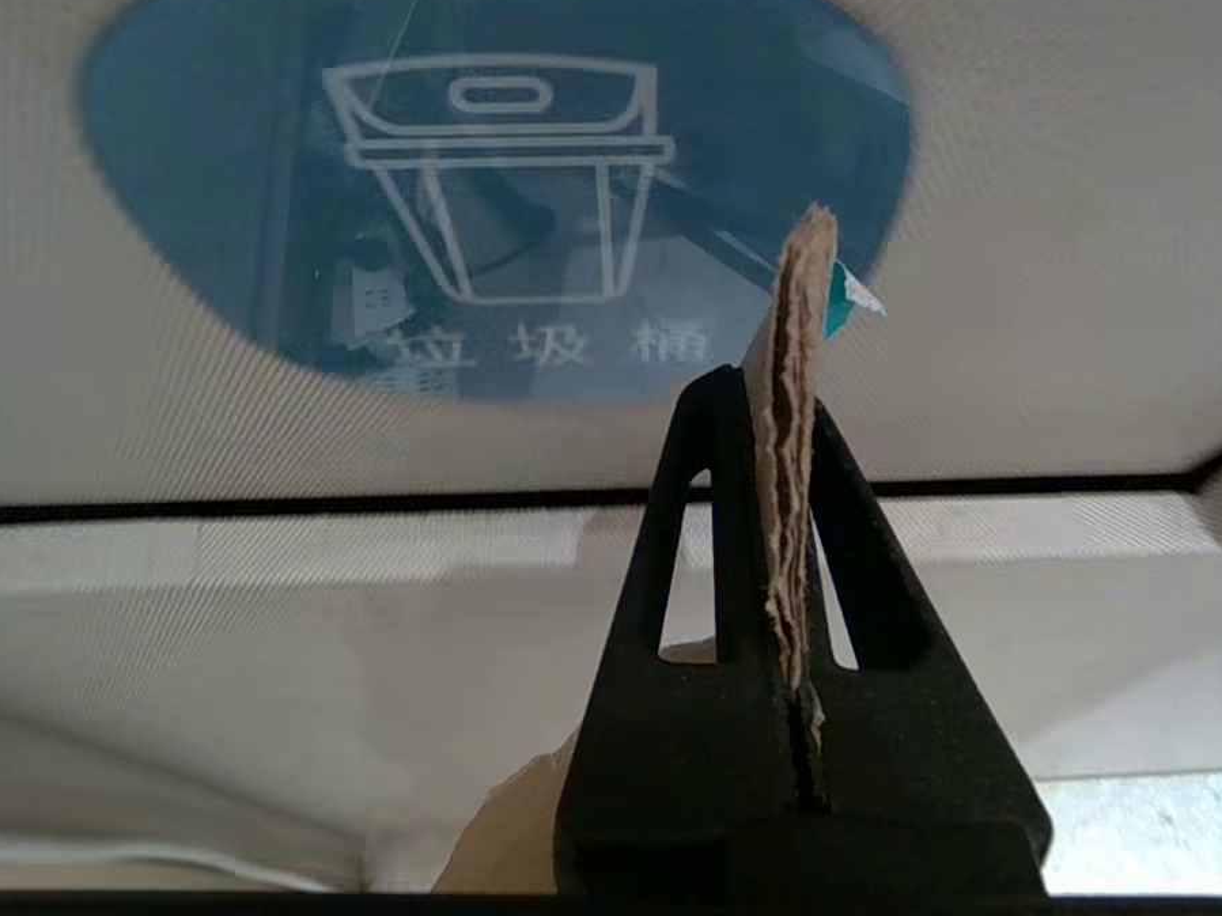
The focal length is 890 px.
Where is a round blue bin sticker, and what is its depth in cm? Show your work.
Pixel: (235, 169)
Edges: (97, 169), (908, 169)
Size in pixels = 908 - 97 = 811 px
Physical size ≈ 11.0 cm
Depth = focal length · physical size / size in pixels = 890 · 11.0 / 811 = 12.1 cm
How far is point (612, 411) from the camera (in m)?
0.183
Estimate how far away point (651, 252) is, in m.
0.139
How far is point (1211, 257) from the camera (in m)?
0.152
